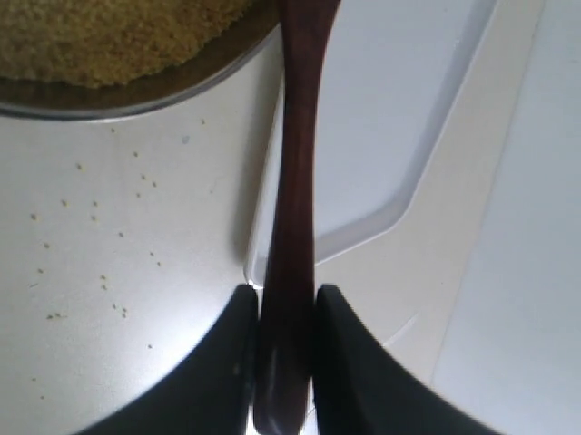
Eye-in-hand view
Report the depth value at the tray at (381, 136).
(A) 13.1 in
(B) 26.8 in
(A) 13.1 in
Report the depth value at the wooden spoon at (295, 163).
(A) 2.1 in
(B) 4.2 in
(B) 4.2 in
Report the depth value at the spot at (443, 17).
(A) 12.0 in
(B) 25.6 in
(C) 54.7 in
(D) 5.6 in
(A) 12.0 in
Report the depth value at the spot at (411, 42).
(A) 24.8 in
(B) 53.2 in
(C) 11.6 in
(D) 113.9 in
(C) 11.6 in
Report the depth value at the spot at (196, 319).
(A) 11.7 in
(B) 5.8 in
(A) 11.7 in
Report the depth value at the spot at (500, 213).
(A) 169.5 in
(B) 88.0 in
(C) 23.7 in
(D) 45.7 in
(C) 23.7 in
